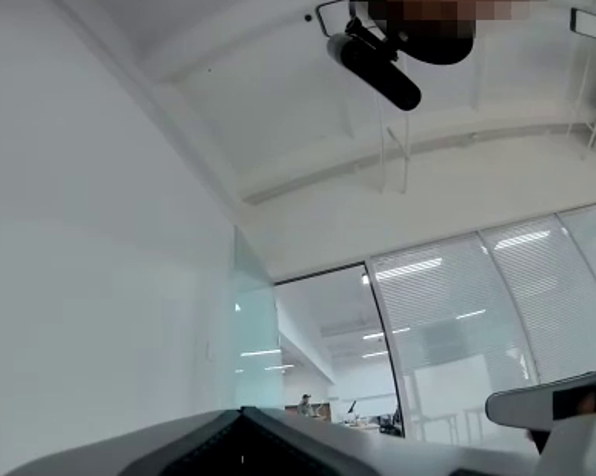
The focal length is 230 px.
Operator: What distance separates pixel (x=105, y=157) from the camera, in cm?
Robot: approximately 70.0cm
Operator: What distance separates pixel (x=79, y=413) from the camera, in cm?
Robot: approximately 29.8cm
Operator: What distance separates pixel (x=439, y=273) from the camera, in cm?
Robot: approximately 187.8cm
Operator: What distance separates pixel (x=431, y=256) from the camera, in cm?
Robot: approximately 197.1cm
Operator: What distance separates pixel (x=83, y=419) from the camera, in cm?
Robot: approximately 30.1cm
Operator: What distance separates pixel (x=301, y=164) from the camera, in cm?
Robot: approximately 250.3cm
